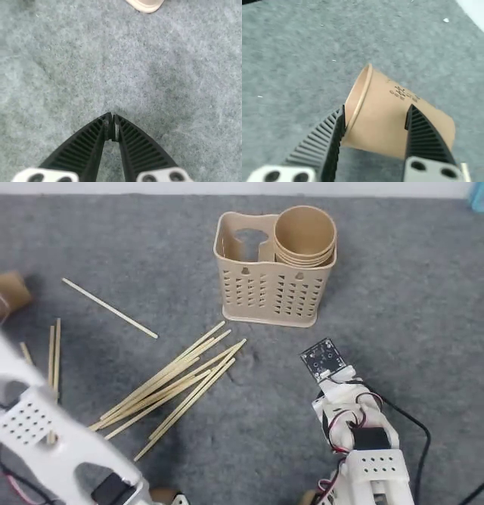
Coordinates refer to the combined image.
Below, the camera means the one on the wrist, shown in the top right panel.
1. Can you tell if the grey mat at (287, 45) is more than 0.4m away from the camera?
nope
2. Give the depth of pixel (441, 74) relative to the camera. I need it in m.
0.234m from the camera.
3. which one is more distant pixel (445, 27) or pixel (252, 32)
The farther one is pixel (445, 27).
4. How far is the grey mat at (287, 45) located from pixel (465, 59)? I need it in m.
0.250m
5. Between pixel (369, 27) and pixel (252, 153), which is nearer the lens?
I'd say pixel (252, 153).
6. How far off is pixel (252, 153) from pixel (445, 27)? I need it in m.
Straight line: 0.307m.
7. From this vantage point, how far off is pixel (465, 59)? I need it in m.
0.254m from the camera.
